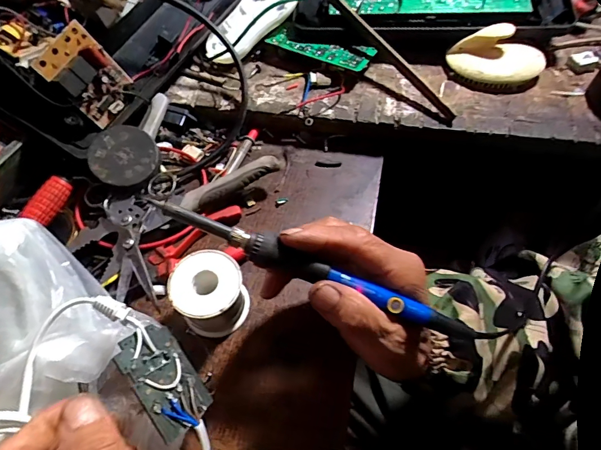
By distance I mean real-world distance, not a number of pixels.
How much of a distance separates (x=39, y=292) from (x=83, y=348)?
0.043 metres

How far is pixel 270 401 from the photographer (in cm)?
28.8

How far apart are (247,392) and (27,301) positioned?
154 mm

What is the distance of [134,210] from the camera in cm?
34.6

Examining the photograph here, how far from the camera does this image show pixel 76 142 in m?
0.385

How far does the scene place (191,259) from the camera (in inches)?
11.65

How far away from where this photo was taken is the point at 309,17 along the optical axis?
0.450m

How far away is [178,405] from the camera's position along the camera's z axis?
9.20 inches

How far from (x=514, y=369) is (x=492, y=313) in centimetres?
4.7

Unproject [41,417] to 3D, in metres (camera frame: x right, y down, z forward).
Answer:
(-0.130, 0.097, 0.201)

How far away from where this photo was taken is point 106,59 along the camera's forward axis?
1.214 feet

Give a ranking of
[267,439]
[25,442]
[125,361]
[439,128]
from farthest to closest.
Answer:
1. [439,128]
2. [267,439]
3. [125,361]
4. [25,442]

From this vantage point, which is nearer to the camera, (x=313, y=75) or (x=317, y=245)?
(x=317, y=245)

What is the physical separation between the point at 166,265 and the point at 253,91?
0.667ft

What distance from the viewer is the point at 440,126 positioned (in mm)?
384

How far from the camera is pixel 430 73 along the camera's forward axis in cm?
42.3

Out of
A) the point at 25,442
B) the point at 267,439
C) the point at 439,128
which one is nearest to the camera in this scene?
the point at 25,442

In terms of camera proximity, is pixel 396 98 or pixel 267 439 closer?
pixel 267 439

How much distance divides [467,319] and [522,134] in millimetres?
198

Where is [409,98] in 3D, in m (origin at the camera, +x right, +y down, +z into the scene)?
(0.111, -0.128, 0.406)

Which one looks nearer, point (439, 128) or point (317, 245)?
point (317, 245)

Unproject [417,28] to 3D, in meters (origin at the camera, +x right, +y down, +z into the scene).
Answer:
(0.120, -0.202, 0.411)

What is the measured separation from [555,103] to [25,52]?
0.493 metres
